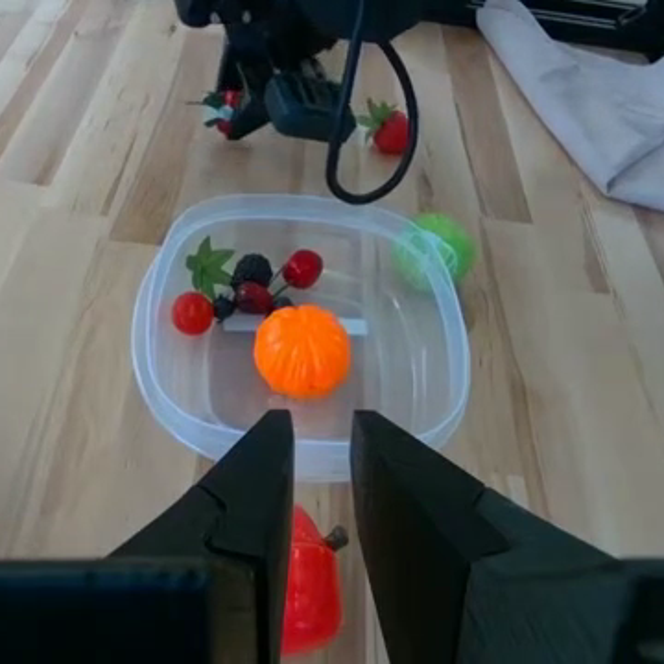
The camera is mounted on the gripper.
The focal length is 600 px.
### Determine if the red fruit at (255, 297) is positioned left of the end effector.
yes

### Still short of the small red tomato at (192, 312) after the jaws advance 50 centimeters straight ahead?
no

### how much the gripper must go left-right, up-down and front-back for touching the strawberry at (386, 122)? Report lengths in centimetres. No need to be exact.
To get to the strawberry at (386, 122): 7 centimeters to the right, 5 centimeters up and 40 centimeters forward.

### how far in front of the tool tip is the red fruit at (255, 297), along the approach
Report lengths in centimetres. No need to be exact.
Around 24 centimeters to go.

### Does the small red tomato at (192, 312) lie left or right of the jaws?
My answer: left.

